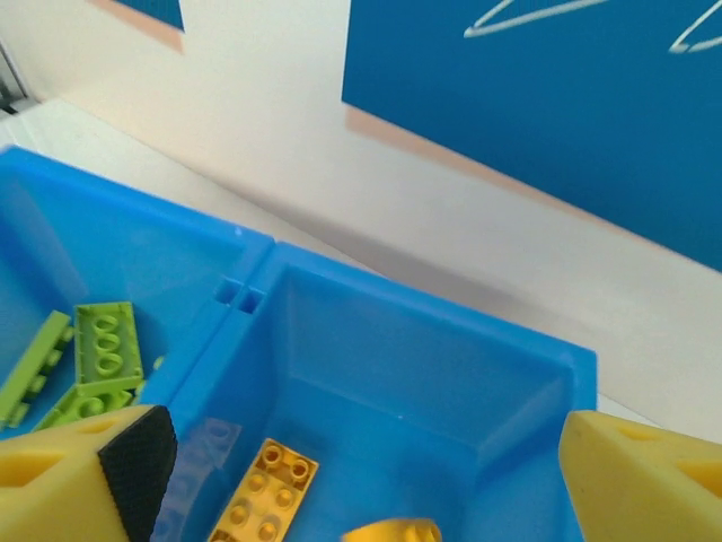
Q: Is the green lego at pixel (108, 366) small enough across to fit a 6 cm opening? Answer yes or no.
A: yes
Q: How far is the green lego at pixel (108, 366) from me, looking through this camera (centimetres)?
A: Looking through the camera, the green lego at pixel (108, 366) is about 25.3 cm away.
